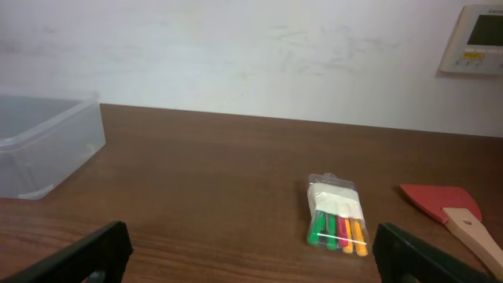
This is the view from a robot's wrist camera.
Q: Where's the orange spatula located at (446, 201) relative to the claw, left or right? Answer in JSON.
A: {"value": "right"}
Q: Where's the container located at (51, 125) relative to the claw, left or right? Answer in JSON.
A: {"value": "left"}
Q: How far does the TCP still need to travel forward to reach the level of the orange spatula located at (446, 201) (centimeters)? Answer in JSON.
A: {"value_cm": 22.3}
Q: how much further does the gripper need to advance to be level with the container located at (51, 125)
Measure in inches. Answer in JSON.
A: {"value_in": 9.5}
